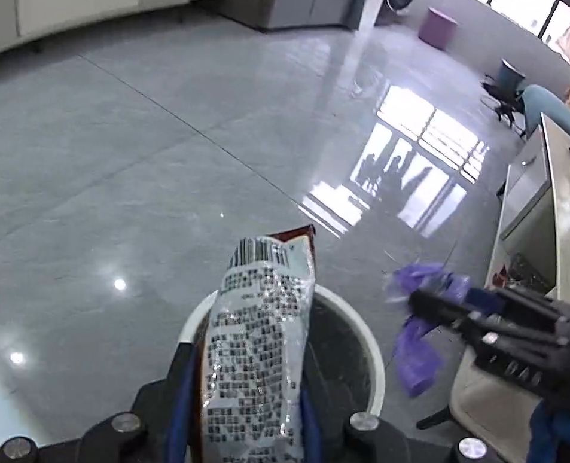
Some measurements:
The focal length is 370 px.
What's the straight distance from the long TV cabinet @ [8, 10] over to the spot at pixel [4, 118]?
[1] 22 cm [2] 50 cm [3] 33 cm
[2] 50 cm
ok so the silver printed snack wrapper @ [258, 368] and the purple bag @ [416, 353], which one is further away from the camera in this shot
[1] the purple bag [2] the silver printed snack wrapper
[1] the purple bag
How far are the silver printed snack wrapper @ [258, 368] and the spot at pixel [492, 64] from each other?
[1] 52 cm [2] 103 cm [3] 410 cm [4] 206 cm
[3] 410 cm
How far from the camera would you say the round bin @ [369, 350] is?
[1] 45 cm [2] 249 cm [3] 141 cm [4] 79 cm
[1] 45 cm
